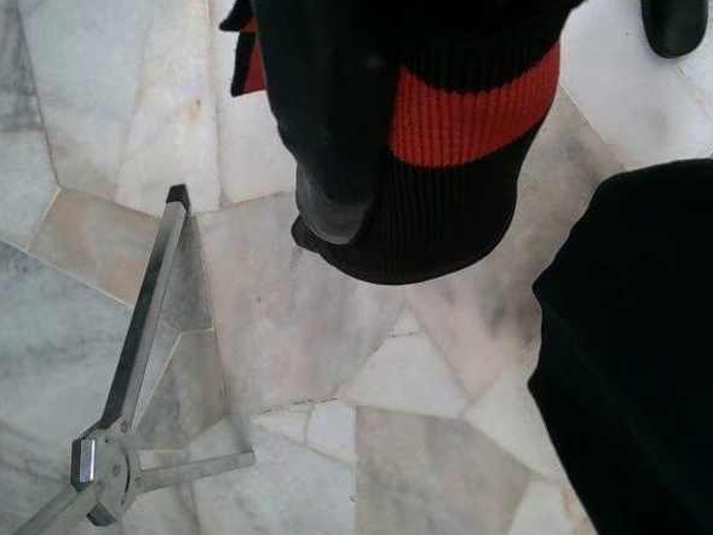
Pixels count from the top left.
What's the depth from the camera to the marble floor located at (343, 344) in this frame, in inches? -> ~27.7 inches
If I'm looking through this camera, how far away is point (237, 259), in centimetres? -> ~68.5 centimetres
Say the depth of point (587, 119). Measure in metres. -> ~0.608 metres
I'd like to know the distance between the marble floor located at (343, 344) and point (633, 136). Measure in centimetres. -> ~47.6 centimetres
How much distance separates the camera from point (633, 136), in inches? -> ~23.9 inches
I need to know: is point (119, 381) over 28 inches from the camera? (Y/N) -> N
